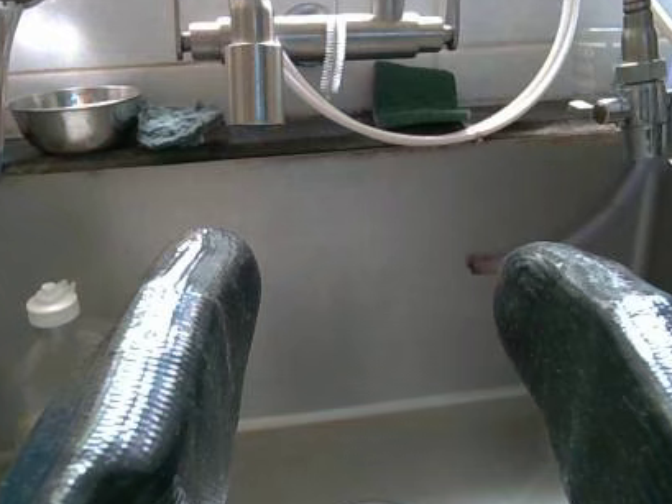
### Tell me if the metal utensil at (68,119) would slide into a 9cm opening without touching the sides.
Yes

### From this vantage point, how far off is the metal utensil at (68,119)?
The metal utensil at (68,119) sits about 0.420m away.

